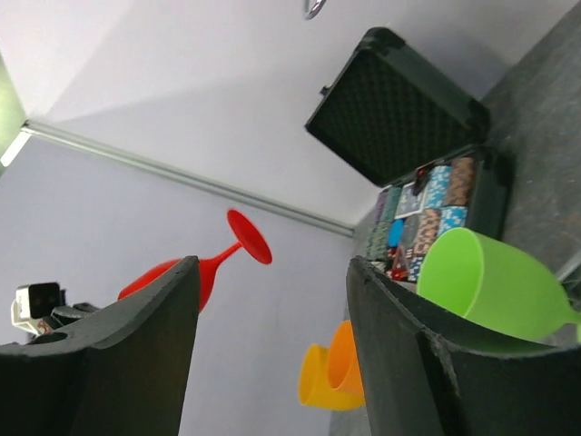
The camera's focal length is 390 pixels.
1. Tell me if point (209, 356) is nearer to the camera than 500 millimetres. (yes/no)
No.
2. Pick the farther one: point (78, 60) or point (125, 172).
Point (125, 172).
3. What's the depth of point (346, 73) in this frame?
577 millimetres.
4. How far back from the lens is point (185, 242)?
1019 millimetres.
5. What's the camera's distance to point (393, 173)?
742 millimetres.
